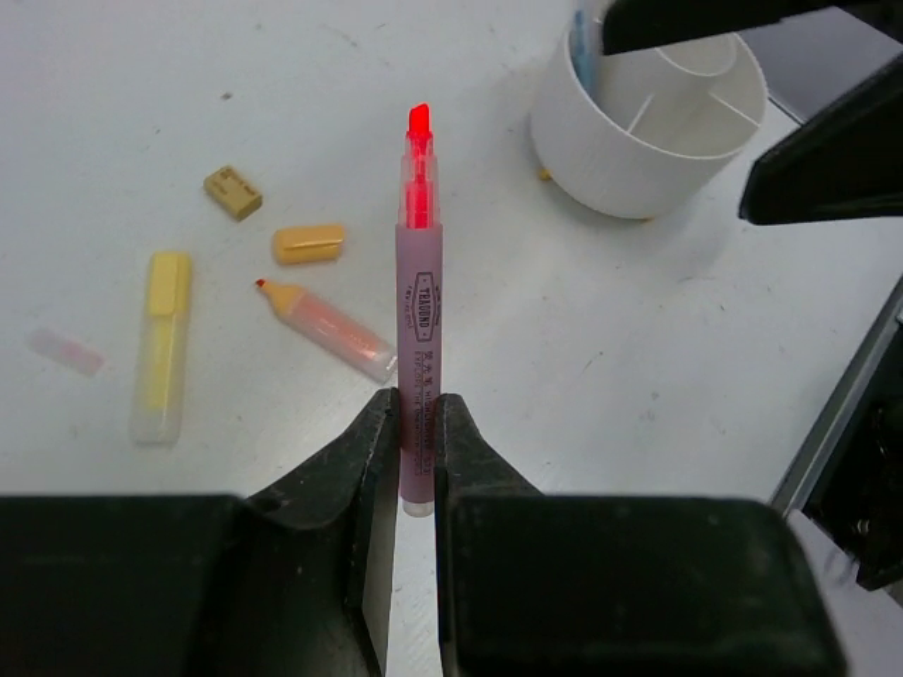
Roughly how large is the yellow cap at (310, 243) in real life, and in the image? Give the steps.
True size ~ 4.6 cm
Edge pixels: (272, 247), (344, 240)
Size in pixels = sqrt((344 - 272)**2 + (247 - 240)**2) = 72 px
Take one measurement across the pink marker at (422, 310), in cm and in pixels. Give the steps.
True size ~ 1.0 cm
Edge pixels: (397, 310), (439, 310)
Size in pixels = 439 - 397 = 42 px
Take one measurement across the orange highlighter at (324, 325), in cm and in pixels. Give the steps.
True size ~ 2.5 cm
Edge pixels: (314, 342), (336, 309)
Size in pixels = sqrt((336 - 314)**2 + (342 - 309)**2) = 40 px
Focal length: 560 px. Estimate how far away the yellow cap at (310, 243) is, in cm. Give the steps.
Distance = focal length * true size / size in pixels = 560 * 4.6 / 72 = 35.8 cm
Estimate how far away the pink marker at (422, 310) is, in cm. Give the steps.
Distance = focal length * true size / size in pixels = 560 * 1.0 / 42 = 13.3 cm
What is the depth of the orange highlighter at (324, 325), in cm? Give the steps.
Distance = focal length * true size / size in pixels = 560 * 2.5 / 40 = 35.0 cm
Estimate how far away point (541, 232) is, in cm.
41.8
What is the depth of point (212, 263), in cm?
35.8
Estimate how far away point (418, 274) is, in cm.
12.8
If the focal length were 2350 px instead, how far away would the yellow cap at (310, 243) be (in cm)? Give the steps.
Distance = focal length * true size / size in pixels = 2350 * 4.6 / 72 = 150.1 cm
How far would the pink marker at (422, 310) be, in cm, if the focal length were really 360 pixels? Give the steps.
Distance = focal length * true size / size in pixels = 360 * 1.0 / 42 = 8.6 cm
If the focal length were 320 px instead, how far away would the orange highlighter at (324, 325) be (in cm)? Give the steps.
Distance = focal length * true size / size in pixels = 320 * 2.5 / 40 = 20.0 cm
